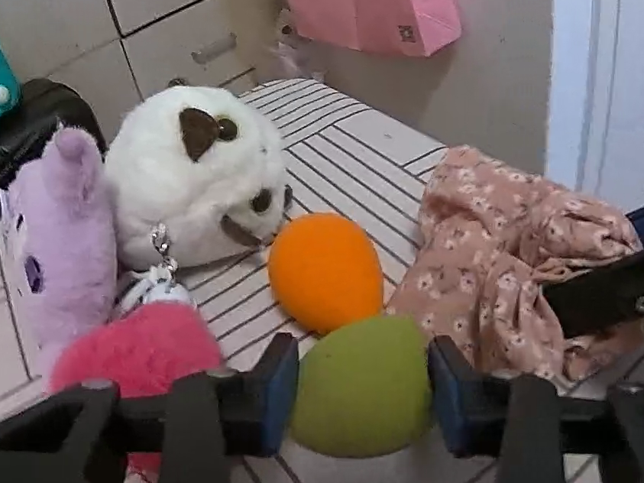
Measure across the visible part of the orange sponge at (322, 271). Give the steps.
True span ≈ 4.0 cm
Edges: (270, 290), (376, 252)
Span in pixels = sqrt((376 - 270)^2 + (290 - 252)^2) = 113 px
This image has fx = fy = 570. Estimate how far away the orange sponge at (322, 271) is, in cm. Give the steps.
Depth = focal length * true span / span in pixels = 570 * 4.0 / 113 = 20.2 cm
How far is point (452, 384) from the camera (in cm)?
11.8
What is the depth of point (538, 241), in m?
0.173
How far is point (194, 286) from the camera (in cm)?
23.5
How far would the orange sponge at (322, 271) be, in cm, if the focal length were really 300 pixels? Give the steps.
Depth = focal length * true span / span in pixels = 300 * 4.0 / 113 = 10.6 cm
